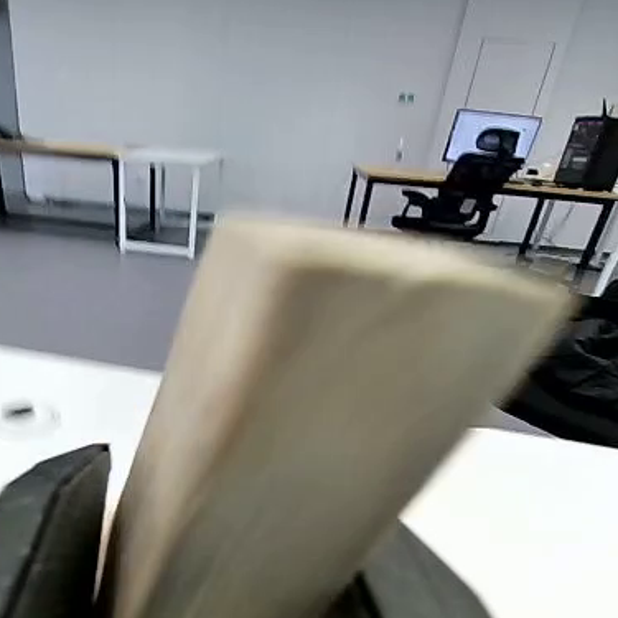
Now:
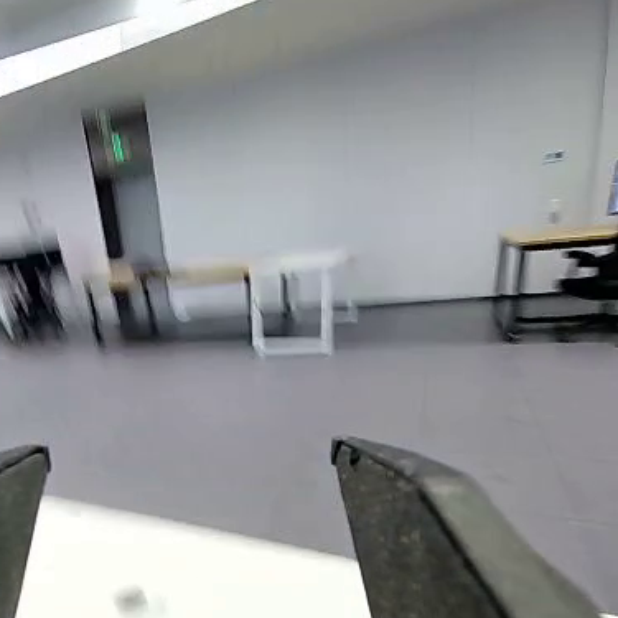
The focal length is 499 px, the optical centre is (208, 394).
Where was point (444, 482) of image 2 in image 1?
on the gripper
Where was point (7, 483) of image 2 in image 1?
on the gripper
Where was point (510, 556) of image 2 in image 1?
on the gripper
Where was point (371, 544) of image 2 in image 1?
on the gripper
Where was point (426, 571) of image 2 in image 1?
on the gripper
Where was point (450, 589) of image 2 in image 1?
on the gripper
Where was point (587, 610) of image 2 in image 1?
on the gripper
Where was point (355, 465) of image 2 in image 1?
on the gripper
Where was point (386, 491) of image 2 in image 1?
on the gripper
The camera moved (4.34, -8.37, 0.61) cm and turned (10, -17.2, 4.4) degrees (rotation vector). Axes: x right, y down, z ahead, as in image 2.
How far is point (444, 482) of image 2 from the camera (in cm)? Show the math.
Same point in image 1: it moves with the camera, so can't triangulate
Estimated depth ~ 7.0 cm
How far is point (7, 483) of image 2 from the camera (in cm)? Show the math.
Same point in image 1: it moves with the camera, so can't triangulate
Estimated depth ~ 8.3 cm
